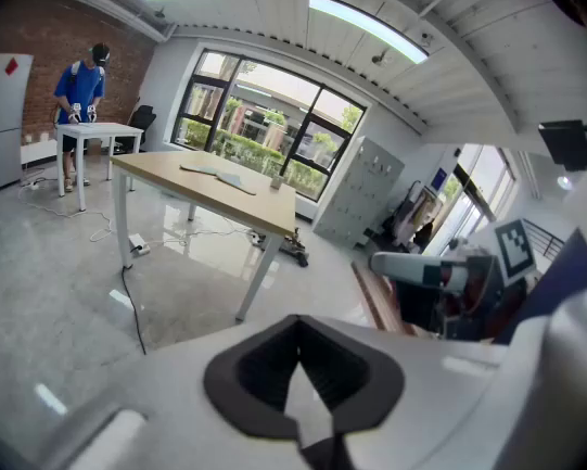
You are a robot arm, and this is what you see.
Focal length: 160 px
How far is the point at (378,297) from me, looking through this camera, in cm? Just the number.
168.7
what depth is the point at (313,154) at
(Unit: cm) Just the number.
291.9
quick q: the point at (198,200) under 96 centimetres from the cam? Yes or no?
yes
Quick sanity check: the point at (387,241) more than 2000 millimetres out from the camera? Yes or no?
yes
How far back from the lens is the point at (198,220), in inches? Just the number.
64.1
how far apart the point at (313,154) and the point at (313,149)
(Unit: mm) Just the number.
102
